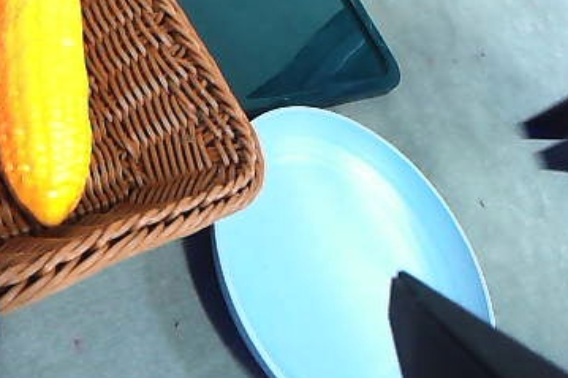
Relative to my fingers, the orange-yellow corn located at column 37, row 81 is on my left.
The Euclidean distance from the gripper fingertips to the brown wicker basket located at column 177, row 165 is two hundred thirty-five millimetres.
